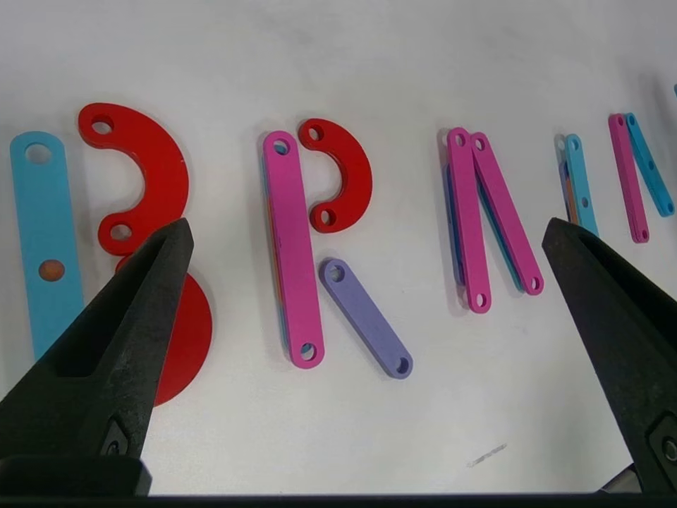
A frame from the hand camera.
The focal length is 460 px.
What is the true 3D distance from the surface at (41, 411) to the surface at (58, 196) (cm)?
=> 15.7
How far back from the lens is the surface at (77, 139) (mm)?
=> 211
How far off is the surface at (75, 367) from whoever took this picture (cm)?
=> 7.8
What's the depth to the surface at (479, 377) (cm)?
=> 32.1
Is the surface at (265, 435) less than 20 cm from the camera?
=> No
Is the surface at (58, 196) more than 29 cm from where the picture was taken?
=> No
